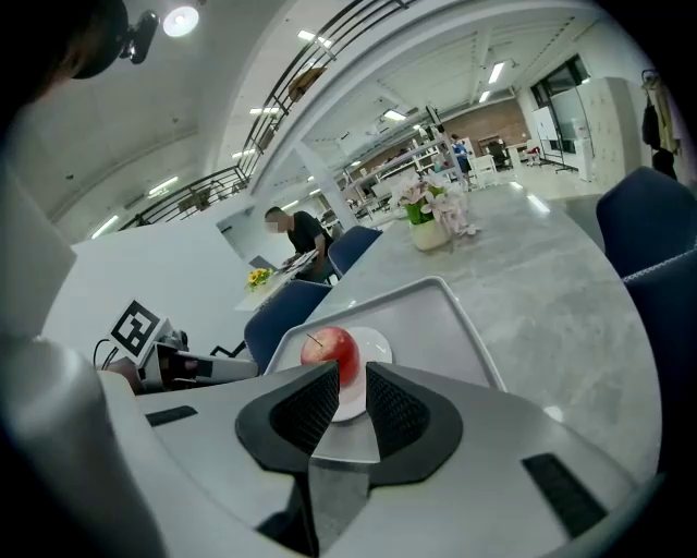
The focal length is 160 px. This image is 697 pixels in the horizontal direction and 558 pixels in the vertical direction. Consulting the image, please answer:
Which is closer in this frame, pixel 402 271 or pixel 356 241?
pixel 402 271

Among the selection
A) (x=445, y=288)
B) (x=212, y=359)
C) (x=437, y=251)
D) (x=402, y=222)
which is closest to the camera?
(x=212, y=359)

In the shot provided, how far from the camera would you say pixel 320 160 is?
8.272 feet

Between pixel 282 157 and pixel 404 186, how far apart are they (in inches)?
136.94

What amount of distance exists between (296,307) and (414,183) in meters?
0.537

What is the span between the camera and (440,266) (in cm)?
34.8

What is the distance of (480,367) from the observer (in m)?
0.139

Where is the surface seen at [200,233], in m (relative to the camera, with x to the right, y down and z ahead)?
(-2.298, -0.741, 1.961)

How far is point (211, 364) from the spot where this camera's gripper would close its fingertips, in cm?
16.2

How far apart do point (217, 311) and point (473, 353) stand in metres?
2.784

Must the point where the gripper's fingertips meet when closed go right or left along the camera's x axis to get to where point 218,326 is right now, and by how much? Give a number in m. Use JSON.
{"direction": "left", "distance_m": 1.890}

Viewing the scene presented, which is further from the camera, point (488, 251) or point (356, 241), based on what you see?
point (356, 241)

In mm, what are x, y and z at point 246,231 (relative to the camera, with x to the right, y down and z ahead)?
(-2926, -1422, 4093)

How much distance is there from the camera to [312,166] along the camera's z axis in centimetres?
253.2

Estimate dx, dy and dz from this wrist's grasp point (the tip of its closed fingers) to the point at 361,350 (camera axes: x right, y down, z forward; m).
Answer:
(0.024, 0.059, 0.150)

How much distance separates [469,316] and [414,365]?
118 millimetres

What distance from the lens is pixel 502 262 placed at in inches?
9.84

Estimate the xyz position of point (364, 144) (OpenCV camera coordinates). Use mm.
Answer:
(207, -2041, 2019)

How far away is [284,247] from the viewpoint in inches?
188.59

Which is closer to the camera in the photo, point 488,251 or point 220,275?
point 488,251

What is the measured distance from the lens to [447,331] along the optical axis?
204mm

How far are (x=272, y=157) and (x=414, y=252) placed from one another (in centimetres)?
379.3

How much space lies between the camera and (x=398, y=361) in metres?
0.213

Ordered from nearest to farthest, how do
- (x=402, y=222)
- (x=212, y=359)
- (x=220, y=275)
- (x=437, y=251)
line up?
(x=212, y=359) < (x=437, y=251) < (x=402, y=222) < (x=220, y=275)

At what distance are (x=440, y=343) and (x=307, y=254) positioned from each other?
133.5 centimetres

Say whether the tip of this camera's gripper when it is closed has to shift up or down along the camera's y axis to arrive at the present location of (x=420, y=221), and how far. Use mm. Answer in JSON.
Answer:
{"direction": "up", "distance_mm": 211}

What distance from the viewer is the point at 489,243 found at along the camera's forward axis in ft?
1.008
